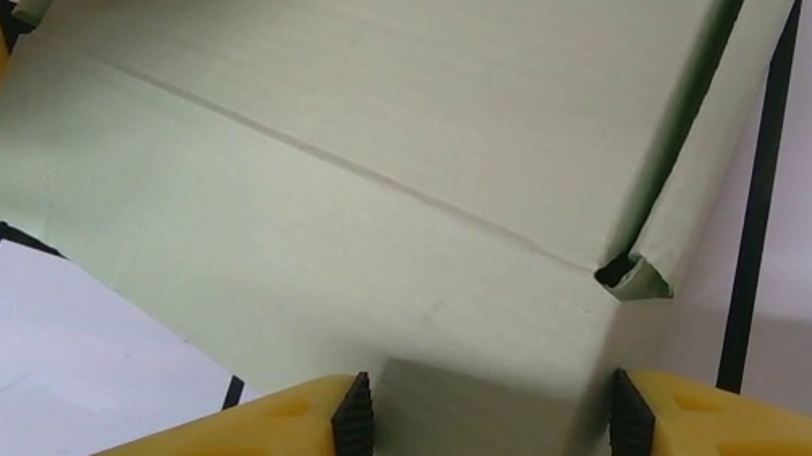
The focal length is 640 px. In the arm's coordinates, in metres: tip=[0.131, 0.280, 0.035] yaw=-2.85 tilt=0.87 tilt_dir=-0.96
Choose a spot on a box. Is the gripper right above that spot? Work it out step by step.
Box: pixel (405, 133)
Going straight down, the gripper lands at: (492, 407)
Offset right in the image: about -0.010 m
Offset up in the image: about 0.041 m
Image right, in the arm's axes = (cos(yaw), sin(yaw)) = (cos(-2.85), sin(-2.85)) = (-0.958, -0.287)
Image up, in the arm's axes = (-sin(yaw), cos(yaw)) = (0.287, -0.958)
Move = offset right * image right + offset up * image up = -0.010 * (-0.958, -0.287) + 0.041 * (0.287, -0.958) = (0.021, -0.036) m
New position = tip + move = (0.131, 0.280) + (0.021, -0.036) = (0.152, 0.244) m
Distance to move = sqrt(0.021^2 + (-0.036)^2) = 0.042 m
Lined up (within 0.02 m)? 0.042 >= 0.02, so no
